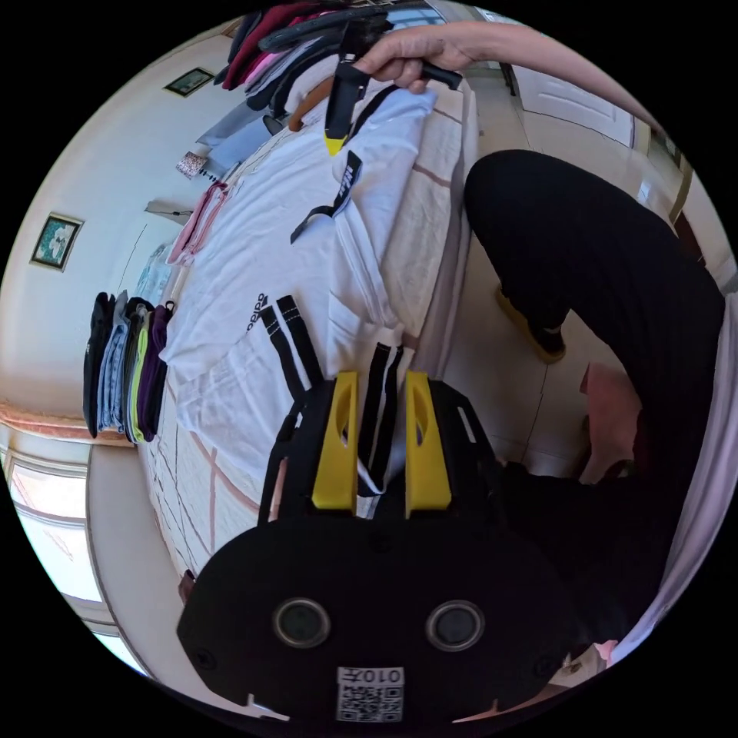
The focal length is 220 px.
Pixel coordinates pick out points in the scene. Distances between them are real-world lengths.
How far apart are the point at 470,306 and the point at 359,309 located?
62.7 cm

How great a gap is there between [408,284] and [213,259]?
0.376 meters

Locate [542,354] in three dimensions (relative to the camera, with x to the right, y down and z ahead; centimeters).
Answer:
(47.6, -6.2, 49.2)

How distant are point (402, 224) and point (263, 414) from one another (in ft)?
0.620

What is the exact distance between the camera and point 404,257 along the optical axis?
0.156m

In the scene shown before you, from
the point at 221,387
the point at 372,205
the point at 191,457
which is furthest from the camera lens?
the point at 191,457

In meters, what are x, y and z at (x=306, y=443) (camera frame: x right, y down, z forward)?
(-0.025, 0.026, 0.078)

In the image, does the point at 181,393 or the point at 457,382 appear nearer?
the point at 181,393

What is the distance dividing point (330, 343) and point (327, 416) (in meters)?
0.057

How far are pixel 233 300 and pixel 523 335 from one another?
2.310ft

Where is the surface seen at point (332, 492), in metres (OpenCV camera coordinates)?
(-0.013, 0.038, 0.064)

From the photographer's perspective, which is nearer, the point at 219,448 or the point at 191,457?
the point at 219,448

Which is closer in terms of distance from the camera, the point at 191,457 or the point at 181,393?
the point at 181,393

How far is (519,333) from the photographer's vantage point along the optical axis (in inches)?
22.02

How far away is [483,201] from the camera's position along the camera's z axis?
0.535ft

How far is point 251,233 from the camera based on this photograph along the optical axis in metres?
0.215

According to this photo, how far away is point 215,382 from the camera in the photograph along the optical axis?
6.80 inches

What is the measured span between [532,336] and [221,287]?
27.25 inches

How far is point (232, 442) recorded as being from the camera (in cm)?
15.5

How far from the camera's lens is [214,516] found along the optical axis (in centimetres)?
18.4

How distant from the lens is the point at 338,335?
0.132 metres

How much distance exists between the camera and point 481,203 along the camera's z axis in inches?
6.61

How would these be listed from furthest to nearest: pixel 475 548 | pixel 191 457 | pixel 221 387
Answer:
pixel 191 457
pixel 221 387
pixel 475 548
